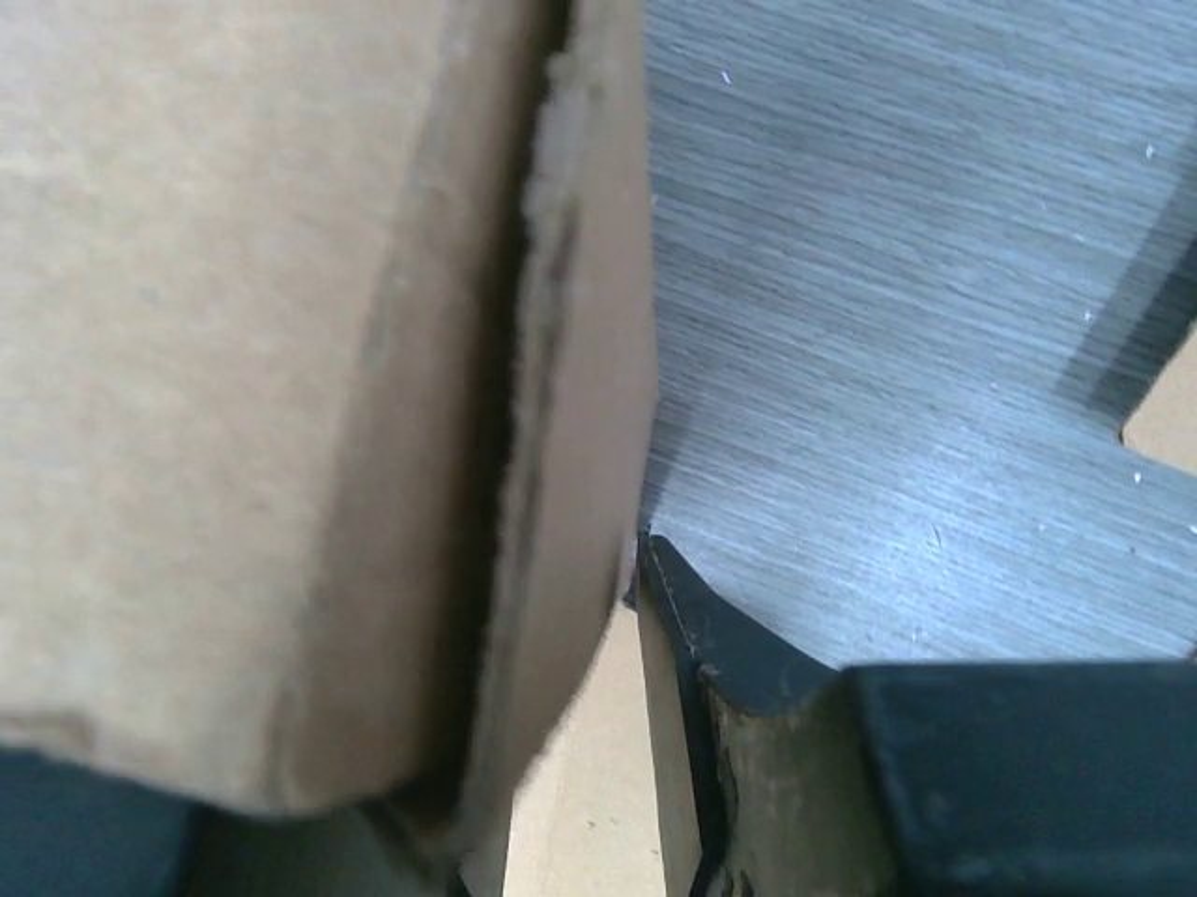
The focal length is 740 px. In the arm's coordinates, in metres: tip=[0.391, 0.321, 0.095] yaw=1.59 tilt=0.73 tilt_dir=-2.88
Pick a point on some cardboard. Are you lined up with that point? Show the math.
Cardboard: pixel (1162, 428)
Going straight down, the gripper lands at: (634, 472)
Offset right in the picture ≈ 0.130 m
Offset up in the picture ≈ 0.019 m
Picture right, in the arm's axes = (cos(yaw), sin(yaw)) = (cos(1.59), sin(1.59)) = (-0.019, 1.000)
Picture up, in the arm's axes = (-sin(yaw), cos(yaw)) = (-1.000, -0.019)
Move = offset right · picture right + offset up · picture up = 0.130 · (-0.019, 1.000) + 0.019 · (-1.000, -0.019) = (-0.021, 0.130) m
Target = tip + move = (0.391, 0.321) + (-0.021, 0.130) = (0.370, 0.451) m
Distance to move = √((-0.021)² + 0.130²) = 0.132 m
Lined up (within 0.02 m)? 0.132 ≥ 0.02, so no
